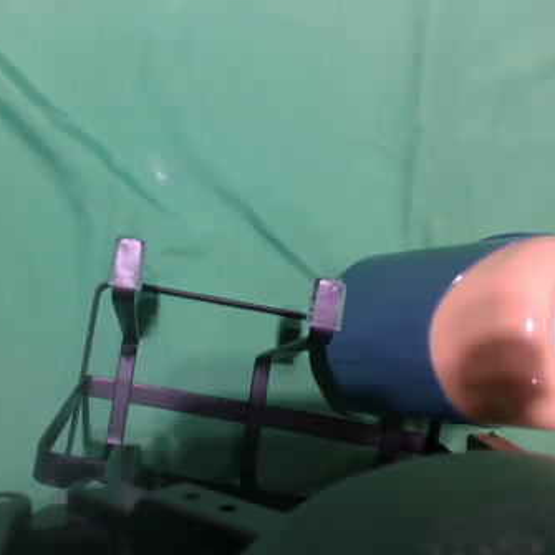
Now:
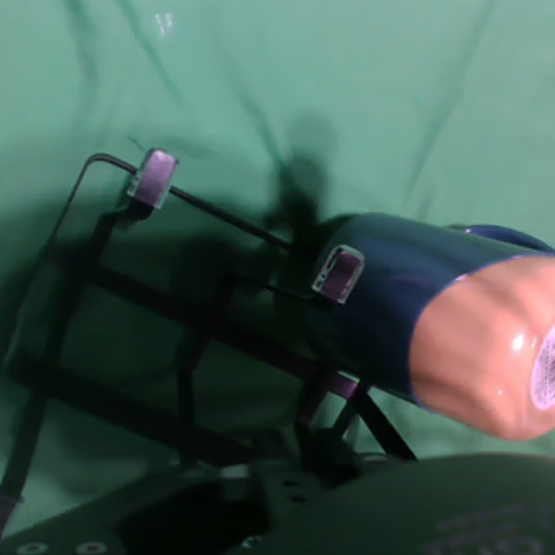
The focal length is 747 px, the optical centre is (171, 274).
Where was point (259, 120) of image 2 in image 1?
[242, 209]
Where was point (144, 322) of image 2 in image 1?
[193, 429]
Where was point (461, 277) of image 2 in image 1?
[457, 278]
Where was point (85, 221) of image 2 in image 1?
[110, 348]
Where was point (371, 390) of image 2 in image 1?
[441, 436]
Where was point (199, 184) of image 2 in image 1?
[205, 283]
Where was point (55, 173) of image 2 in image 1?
[72, 310]
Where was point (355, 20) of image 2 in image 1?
[300, 99]
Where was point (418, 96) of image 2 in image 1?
[382, 146]
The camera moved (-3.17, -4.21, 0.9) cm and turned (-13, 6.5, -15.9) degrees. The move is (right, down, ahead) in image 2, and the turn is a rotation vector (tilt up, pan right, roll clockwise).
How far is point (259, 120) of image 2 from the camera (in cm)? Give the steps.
In image 1: (242, 209)
Lens distortion: small
Without the rotation = (242, 209) rotated by (13, -6.5, 15.9) degrees = (199, 46)
Shift in y = 46 - 120 = -74 px
Pixels from centre = 46 - 274 = -228 px
Depth = (focal length * move down - pixels from centre * move ahead) / shift = (747 * (-4.21) - (-228) * 0.9) / (-74) = (-3144.87 - (-205.2)) / (-74) = -2939.67 / (-74) = 39.7 cm
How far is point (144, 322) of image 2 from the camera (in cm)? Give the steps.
In image 1: (193, 429)
Lens distortion: small
Without the rotation = (193, 429) rotated by (13, -6.5, 15.9) degrees = (90, 248)
Shift in y = 248 - 322 = -74 px
Pixels from centre = 248 - 274 = -26 px
Depth = (focal length * move down - pixels from centre * move ahead) / shift = (747 * (-4.21) - (-26) * 0.9) / (-74) = (-3144.87 - (-23.4)) / (-74) = -3121.47 / (-74) = 42.2 cm
